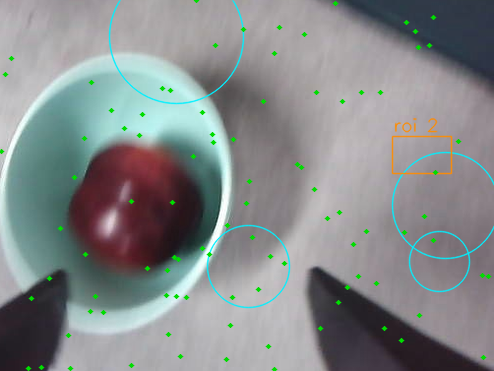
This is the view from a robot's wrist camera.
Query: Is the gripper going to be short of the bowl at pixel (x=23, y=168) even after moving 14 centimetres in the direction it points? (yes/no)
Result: no
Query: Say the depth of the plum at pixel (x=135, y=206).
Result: 19.8 centimetres
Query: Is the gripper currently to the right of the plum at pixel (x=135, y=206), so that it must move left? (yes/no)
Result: yes
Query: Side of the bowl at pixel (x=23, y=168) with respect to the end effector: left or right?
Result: left
